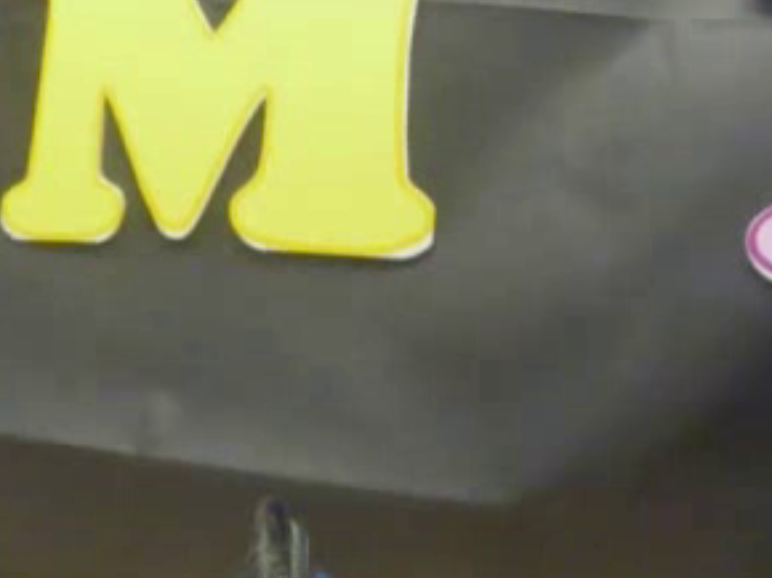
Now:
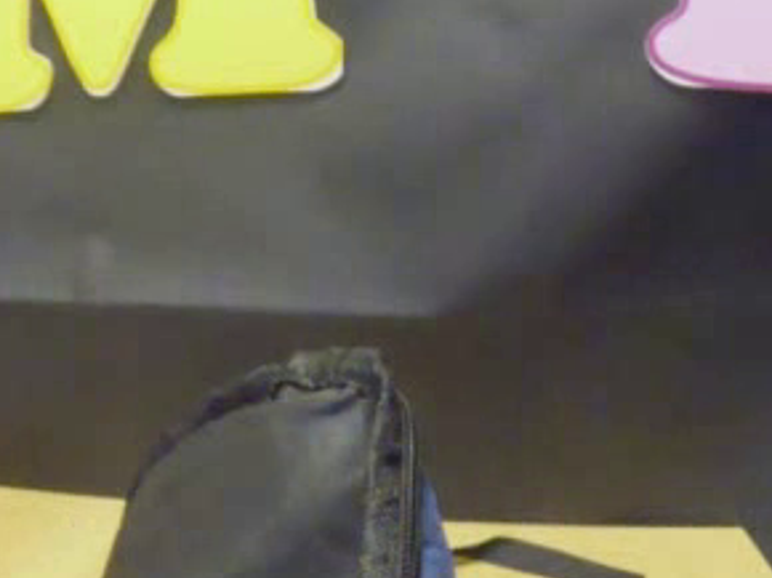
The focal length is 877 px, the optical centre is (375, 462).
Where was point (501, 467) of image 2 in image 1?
out of view
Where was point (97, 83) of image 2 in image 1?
[172, 223]
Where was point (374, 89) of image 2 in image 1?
[462, 260]
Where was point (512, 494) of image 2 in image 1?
out of view
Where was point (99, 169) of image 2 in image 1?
[170, 316]
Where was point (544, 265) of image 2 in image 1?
[622, 451]
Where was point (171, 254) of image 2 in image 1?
[243, 412]
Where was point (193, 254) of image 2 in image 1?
[265, 415]
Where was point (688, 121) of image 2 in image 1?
out of view
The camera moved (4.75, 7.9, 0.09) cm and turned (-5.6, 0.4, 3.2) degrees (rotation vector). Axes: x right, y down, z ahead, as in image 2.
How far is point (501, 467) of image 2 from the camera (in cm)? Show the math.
In image 1: out of view, so can't triangulate
Depth ≈ 67.2 cm
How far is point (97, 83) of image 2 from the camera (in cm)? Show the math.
In image 1: (172, 223)
Lens distortion: too large to triangulate
Depth ≈ 60.2 cm
